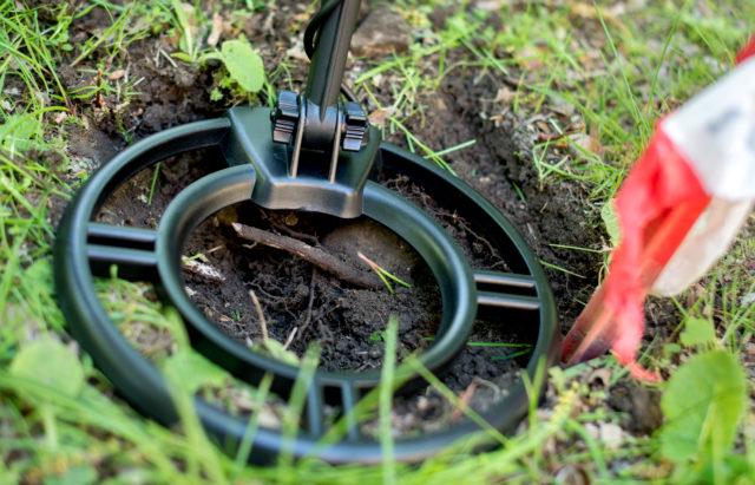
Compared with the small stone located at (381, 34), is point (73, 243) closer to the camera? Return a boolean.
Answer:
true
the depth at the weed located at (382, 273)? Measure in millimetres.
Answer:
approx. 542 millimeters
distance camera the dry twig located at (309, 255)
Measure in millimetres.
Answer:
approx. 531 millimeters
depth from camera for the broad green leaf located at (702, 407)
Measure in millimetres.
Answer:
approx. 433 millimeters
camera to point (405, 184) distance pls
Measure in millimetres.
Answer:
approx. 560 millimeters
